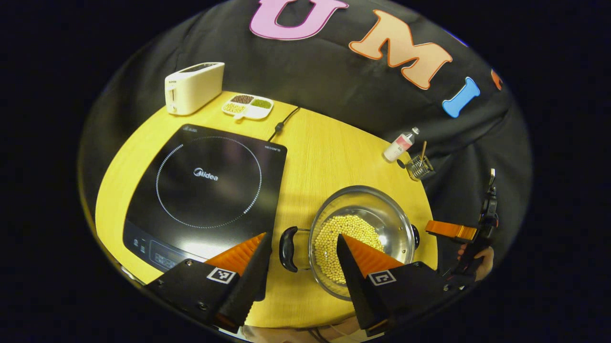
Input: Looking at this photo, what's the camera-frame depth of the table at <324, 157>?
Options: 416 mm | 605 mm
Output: 416 mm
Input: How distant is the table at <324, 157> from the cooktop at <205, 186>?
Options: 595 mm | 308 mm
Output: 308 mm
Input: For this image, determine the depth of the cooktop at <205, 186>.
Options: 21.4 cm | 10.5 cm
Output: 21.4 cm
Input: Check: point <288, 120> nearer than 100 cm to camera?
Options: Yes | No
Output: Yes
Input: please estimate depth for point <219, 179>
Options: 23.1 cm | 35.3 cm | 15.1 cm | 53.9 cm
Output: 23.1 cm
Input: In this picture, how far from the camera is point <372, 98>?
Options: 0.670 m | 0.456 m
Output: 0.456 m
